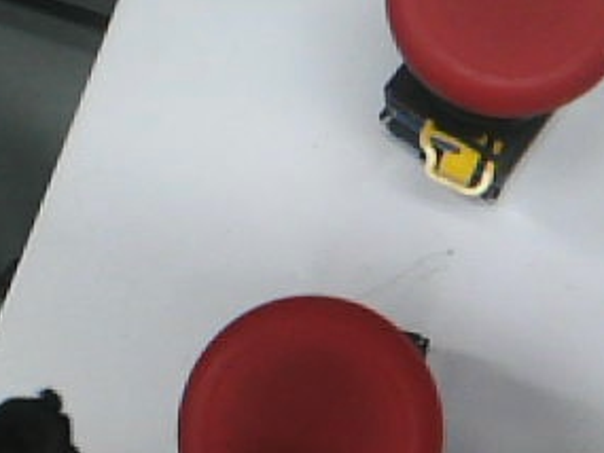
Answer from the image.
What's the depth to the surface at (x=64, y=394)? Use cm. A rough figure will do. 23
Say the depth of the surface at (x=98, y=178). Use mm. 236
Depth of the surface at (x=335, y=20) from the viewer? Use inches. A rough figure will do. 9
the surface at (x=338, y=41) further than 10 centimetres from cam yep
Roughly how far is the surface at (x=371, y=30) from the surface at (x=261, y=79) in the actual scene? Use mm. 27
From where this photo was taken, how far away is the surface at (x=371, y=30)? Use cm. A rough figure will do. 24
